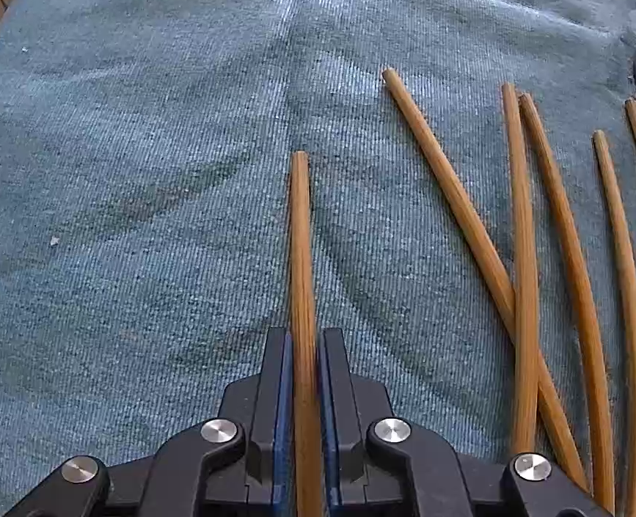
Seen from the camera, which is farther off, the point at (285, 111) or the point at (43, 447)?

the point at (285, 111)

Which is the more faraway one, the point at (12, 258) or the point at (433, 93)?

the point at (433, 93)

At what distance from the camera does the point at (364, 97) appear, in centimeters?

about 15.2 cm

